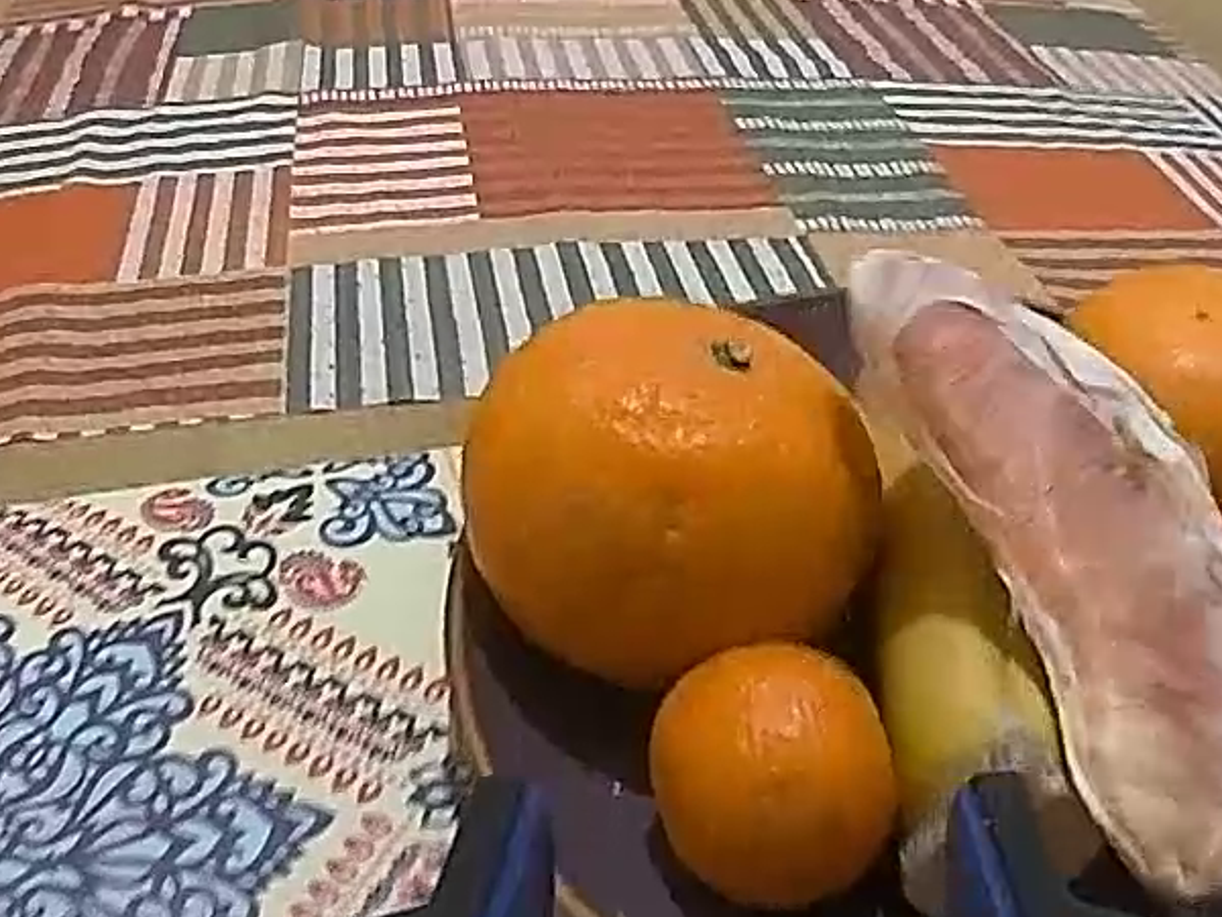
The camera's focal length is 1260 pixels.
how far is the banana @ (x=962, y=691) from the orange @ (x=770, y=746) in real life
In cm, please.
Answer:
3.0cm
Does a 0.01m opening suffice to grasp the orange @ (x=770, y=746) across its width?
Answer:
no
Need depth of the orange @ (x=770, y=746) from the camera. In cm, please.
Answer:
16.3cm
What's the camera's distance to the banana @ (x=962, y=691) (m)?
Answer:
0.174m
